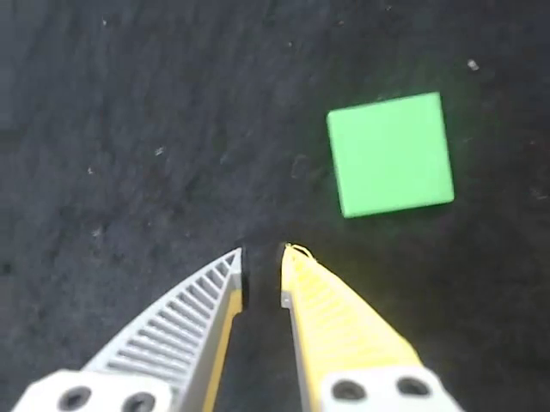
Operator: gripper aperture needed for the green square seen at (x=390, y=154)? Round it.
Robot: 3 centimeters
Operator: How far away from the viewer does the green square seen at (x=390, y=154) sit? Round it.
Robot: 12 centimeters
